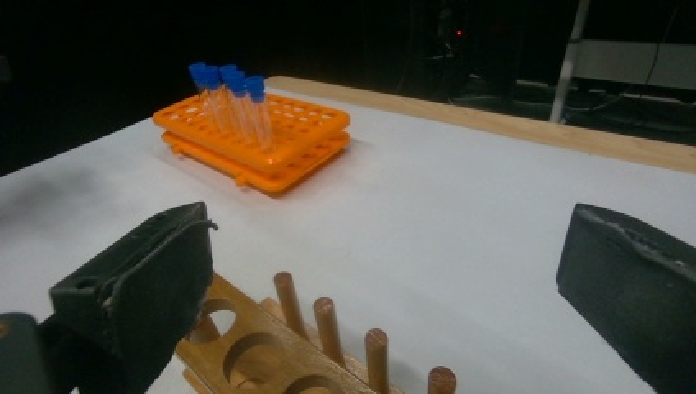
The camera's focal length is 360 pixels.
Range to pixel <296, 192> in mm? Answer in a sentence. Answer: From the lens, pixel <296, 192> is about 366mm away.
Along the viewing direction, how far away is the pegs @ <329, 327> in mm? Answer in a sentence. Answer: The z-distance from the camera to the pegs @ <329, 327> is 165mm.
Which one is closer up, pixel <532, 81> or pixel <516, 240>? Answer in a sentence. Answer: From the camera's viewpoint, the closer of pixel <532, 81> and pixel <516, 240> is pixel <516, 240>.
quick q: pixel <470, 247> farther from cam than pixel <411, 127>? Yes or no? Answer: No
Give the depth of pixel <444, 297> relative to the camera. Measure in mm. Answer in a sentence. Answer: Pixel <444, 297> is at a depth of 246mm.
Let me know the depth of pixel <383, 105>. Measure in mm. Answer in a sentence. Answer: The distance between the lens and pixel <383, 105> is 566mm.
